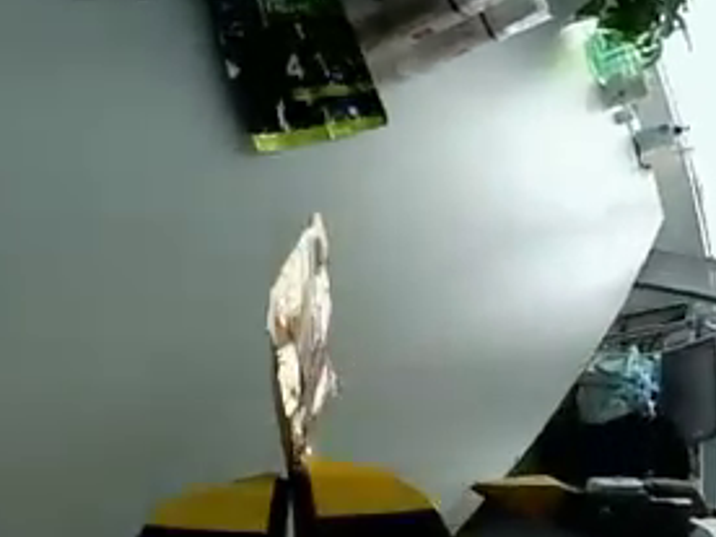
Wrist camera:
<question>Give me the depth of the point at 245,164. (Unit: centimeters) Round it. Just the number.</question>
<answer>25</answer>
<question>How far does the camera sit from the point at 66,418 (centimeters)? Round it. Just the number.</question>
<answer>16</answer>
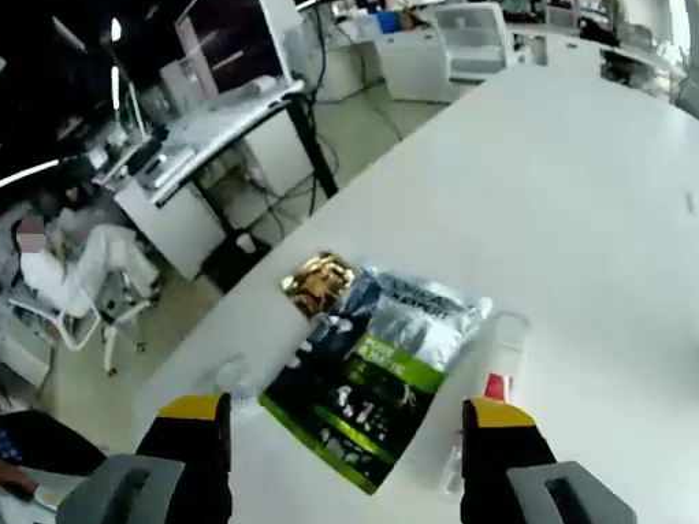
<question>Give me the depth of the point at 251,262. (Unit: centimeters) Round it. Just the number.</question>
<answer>134</answer>
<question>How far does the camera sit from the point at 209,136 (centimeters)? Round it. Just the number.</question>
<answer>31</answer>
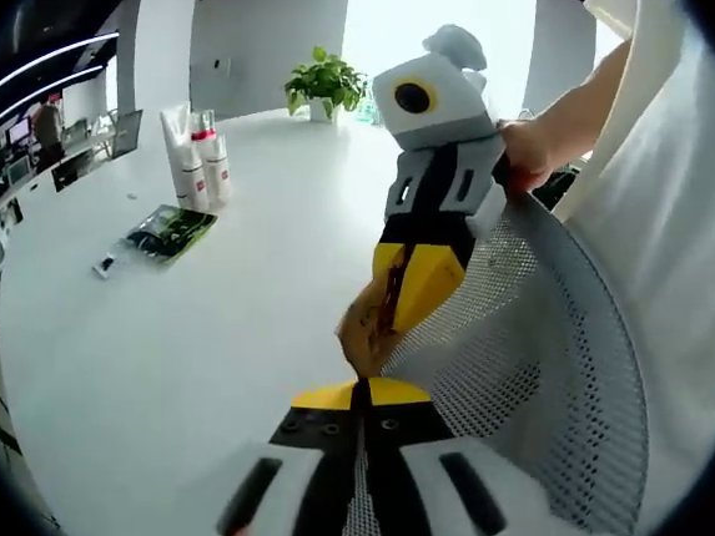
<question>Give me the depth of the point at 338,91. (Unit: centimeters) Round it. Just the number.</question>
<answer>90</answer>
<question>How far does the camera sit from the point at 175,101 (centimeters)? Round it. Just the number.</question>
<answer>187</answer>
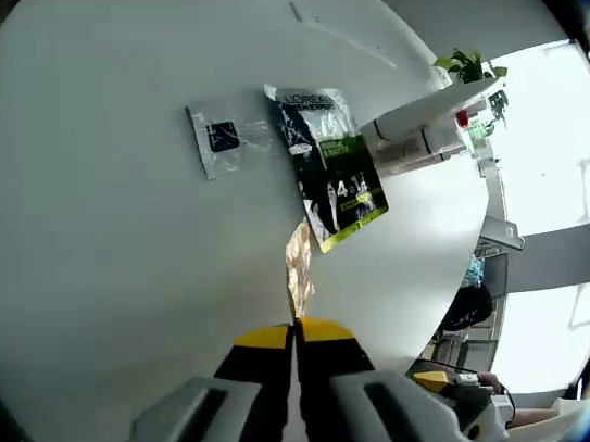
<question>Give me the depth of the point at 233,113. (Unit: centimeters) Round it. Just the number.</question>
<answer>16</answer>
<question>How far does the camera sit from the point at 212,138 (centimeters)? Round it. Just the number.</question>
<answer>15</answer>
